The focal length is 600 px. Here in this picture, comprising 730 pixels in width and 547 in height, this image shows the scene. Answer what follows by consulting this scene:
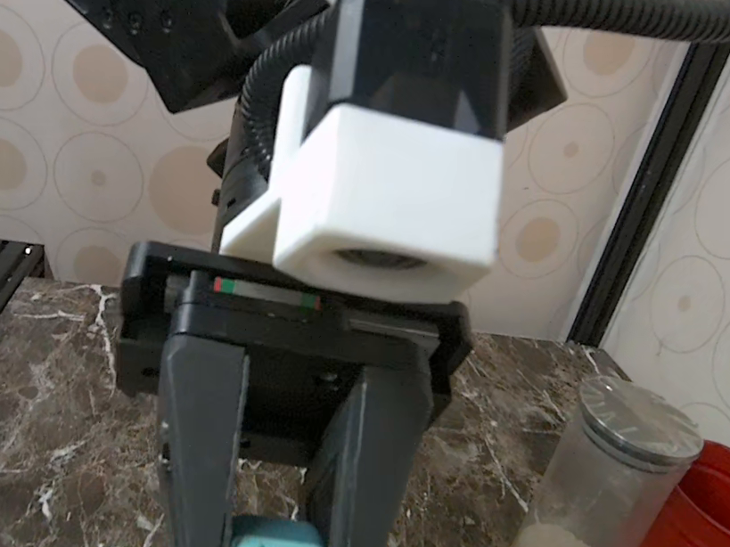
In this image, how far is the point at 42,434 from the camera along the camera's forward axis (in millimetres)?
445

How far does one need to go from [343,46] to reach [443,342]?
103 mm

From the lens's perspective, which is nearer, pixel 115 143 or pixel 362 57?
pixel 362 57

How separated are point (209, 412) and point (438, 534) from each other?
0.376 metres

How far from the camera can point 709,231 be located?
72.7cm

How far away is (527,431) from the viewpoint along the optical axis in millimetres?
617

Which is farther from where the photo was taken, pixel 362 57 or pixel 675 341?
pixel 675 341

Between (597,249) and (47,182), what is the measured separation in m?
0.699

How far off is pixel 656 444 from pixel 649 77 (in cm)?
51.7

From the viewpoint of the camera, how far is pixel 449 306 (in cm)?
18.2

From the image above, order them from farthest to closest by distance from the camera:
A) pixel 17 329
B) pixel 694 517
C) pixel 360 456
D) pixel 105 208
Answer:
pixel 105 208 > pixel 17 329 > pixel 694 517 > pixel 360 456

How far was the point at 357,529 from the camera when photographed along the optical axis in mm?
144

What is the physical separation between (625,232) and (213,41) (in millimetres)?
710

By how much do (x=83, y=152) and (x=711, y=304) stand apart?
0.717 metres

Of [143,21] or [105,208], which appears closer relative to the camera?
[143,21]

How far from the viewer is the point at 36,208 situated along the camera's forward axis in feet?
2.213

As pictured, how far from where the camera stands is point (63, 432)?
0.453 meters

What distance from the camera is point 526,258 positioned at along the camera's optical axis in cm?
82.7

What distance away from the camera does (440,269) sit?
0.103 metres

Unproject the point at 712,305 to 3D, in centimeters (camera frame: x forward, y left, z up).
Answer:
(71.0, -36.7, -3.3)

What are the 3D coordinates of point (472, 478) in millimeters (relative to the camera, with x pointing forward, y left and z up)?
(537, -90, -168)

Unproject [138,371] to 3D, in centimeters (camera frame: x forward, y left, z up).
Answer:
(17.0, 6.8, -2.7)

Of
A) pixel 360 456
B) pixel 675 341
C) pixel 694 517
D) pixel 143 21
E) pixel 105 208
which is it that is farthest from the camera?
pixel 675 341
